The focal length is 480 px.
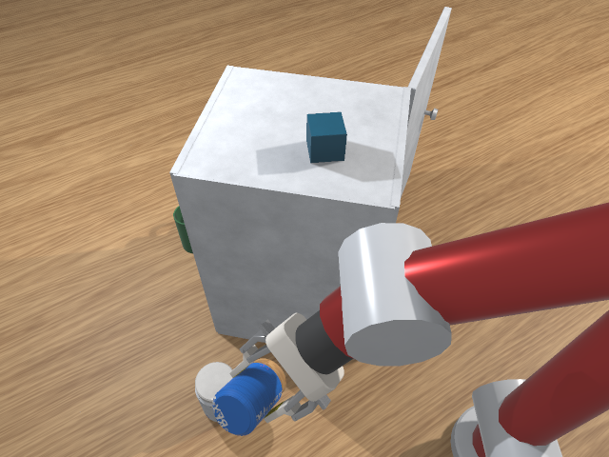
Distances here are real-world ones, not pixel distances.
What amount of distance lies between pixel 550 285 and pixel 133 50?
5.418 ft

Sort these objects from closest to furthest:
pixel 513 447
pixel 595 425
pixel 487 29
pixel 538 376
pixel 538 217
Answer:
pixel 538 376, pixel 513 447, pixel 595 425, pixel 538 217, pixel 487 29

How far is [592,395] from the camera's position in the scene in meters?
0.55

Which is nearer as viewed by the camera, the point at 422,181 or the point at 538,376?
the point at 538,376

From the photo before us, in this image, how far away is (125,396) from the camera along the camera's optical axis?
911 mm

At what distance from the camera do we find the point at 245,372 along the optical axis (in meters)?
0.62

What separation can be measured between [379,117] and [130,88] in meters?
1.10

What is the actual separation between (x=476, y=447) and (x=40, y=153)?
1300 millimetres

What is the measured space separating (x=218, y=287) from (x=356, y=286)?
0.41m

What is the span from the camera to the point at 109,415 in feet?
2.91

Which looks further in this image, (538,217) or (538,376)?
(538,217)

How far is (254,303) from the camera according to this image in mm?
864

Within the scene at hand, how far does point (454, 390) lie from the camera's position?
924 mm

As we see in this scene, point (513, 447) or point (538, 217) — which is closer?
point (513, 447)

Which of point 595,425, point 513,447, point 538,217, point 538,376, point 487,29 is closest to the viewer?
point 538,376

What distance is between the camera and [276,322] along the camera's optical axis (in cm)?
90.5

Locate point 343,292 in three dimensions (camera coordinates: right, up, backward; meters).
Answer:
(0.042, -0.069, -0.509)

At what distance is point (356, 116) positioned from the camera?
2.361 feet

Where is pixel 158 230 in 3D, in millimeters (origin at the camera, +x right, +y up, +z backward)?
(-358, -6, -1167)

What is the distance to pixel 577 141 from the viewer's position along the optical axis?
1.39 m

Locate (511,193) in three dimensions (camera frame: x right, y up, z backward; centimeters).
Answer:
(54.7, 9.2, -125.7)

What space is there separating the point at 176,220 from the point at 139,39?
100.2 cm

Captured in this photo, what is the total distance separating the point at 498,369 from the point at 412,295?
24.01 inches
